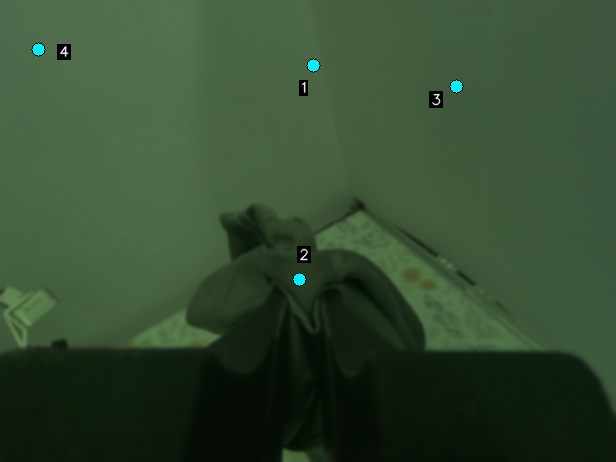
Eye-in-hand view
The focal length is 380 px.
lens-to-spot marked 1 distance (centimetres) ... 74.3
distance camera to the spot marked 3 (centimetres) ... 50.2
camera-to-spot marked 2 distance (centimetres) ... 12.0
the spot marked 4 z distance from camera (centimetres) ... 52.2
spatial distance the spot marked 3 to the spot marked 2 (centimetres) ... 48.1
